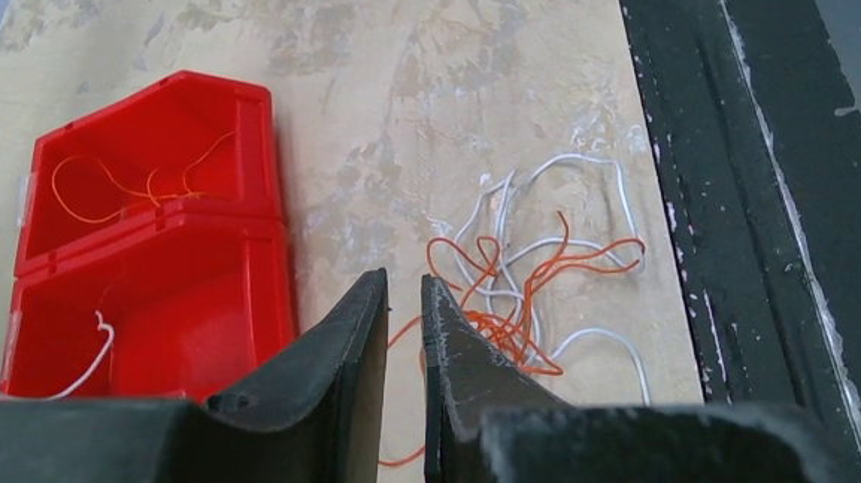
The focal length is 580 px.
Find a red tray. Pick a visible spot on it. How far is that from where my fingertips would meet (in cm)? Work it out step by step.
Where the fingertips would meet: pixel (402, 288), depth ≈ 14.8 cm
Red tray: pixel (191, 288), depth ≈ 43.3 cm
Forward = object depth - fingertip depth = 43.3 - 14.8 = 28.5 cm
Right of the fingertips ≈ -17.4 cm
Down from the fingertips ≈ 4.7 cm
Straight-line distance = sqrt(forward^2 + right^2 + down^2) = sqrt(28.5^2 + (-17.4)^2 + 4.7^2) = 33.7 cm
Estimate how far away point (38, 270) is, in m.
0.388
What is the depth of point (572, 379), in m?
0.324
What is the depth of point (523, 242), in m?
0.367
